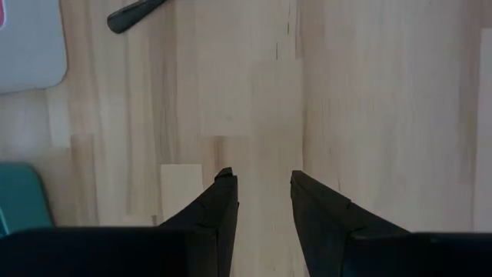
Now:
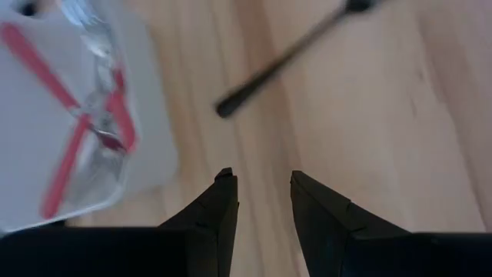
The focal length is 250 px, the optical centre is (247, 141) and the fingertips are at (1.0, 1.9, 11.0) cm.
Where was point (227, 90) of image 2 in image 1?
[123, 7]
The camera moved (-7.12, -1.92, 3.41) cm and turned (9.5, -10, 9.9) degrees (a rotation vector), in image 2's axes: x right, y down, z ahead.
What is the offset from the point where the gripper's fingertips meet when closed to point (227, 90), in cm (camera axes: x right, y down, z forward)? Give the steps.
Match in image 1: (123, 7)
Lens distortion: small
With the camera's turn undone = (123, 7) rotated by (-9.5, 10, -9.9) degrees = (164, 80)
Disparity in x = 164 - 227 = -63 px
Pixels from centre = 164 - 247 = -83 px
Depth = (focal length * move right - pixels from centre * move ahead) / disparity = (250 * (-7.12) - (-83) * 3.41) / (-63) = (-1780 - (-283.03)) / (-63) = -1496.97 / (-63) = 23.8 cm
Right of the camera = (x - centre x) * depth / focal length = (227 - 247) * 23.8 / 250 = -1.9 cm
Down from the camera = (y - centre y) * depth / focal length = (90 - 141) * 23.8 / 250 = -4.9 cm
From the fingertips = (right, down, depth) - fingertips = (-1.9, -4.9, 23.8) - (1.0, 1.9, 11.0) = (-2.9, -6.8, 12.8) cm
If I closed now, would that point be between the fingertips? no
